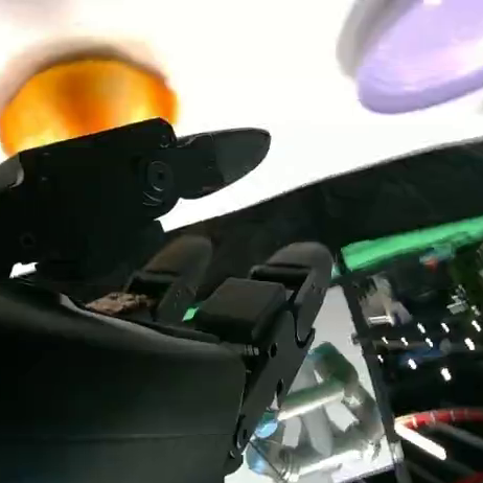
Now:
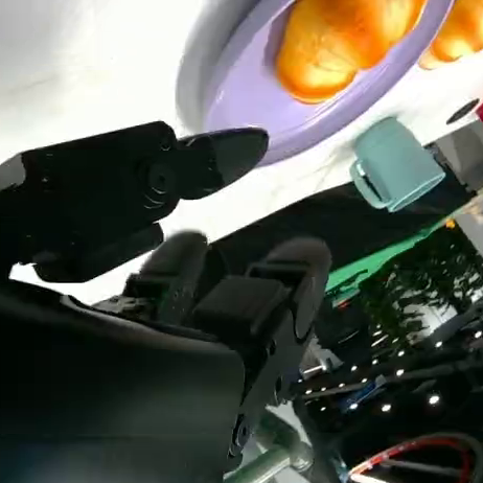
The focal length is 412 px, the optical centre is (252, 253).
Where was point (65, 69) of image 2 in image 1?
out of view
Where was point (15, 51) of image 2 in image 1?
out of view
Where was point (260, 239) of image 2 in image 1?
[364, 181]
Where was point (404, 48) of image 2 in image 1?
out of view
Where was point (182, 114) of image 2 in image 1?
[344, 49]
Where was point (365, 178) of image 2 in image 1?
out of view
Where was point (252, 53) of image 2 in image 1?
out of view
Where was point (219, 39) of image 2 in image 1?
out of view
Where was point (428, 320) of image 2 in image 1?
out of view
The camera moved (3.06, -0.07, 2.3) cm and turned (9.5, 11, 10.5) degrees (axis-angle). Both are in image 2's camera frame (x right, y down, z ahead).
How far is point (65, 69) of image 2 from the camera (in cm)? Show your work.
Same point in image 1: out of view, so can't triangulate
Estimated depth ≈ 19.9 cm
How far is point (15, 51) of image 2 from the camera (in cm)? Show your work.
Same point in image 1: out of view, so can't triangulate
Estimated depth ≈ 18.1 cm
